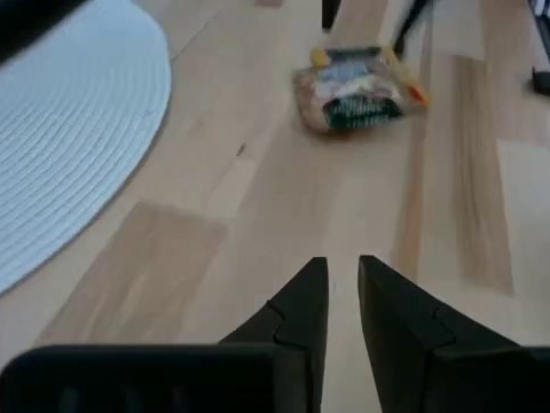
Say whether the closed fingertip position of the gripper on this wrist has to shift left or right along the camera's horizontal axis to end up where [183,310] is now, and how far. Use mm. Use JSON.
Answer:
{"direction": "left", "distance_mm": 58}

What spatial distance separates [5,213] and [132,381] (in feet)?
0.597

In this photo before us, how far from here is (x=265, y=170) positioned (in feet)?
0.675

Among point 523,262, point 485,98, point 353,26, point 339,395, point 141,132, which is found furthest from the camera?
point 353,26

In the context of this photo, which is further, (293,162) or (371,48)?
(371,48)

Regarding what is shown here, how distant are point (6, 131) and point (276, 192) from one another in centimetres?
15.3

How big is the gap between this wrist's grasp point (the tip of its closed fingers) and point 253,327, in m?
0.049

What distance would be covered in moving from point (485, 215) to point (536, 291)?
46 mm

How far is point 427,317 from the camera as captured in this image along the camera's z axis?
2.58 inches

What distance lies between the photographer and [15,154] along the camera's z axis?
207 mm

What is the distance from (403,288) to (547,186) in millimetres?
181

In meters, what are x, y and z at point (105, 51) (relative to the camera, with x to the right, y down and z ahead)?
(-0.117, -0.108, 0.270)

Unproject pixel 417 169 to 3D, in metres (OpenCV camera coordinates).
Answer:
(0.083, -0.022, 0.209)

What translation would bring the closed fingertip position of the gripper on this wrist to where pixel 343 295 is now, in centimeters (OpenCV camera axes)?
(0.9, 1.9, 5.1)

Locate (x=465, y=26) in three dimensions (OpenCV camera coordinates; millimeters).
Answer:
(175, -165, 324)

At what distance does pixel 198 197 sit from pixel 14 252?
0.080m

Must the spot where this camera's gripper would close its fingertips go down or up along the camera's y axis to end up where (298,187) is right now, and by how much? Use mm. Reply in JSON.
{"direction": "up", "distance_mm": 30}

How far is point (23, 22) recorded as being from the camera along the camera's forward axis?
0.945 ft

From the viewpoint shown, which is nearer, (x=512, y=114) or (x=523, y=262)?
(x=523, y=262)

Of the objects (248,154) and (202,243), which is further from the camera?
(248,154)

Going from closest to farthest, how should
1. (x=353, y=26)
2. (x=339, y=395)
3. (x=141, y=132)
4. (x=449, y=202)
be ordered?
1. (x=339, y=395)
2. (x=449, y=202)
3. (x=141, y=132)
4. (x=353, y=26)

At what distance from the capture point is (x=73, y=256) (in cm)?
16.9

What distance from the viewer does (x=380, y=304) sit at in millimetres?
79

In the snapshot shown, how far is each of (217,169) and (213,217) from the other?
0.107ft

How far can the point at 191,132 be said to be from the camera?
0.733 feet

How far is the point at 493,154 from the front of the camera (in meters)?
0.217

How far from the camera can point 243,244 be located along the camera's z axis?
175mm
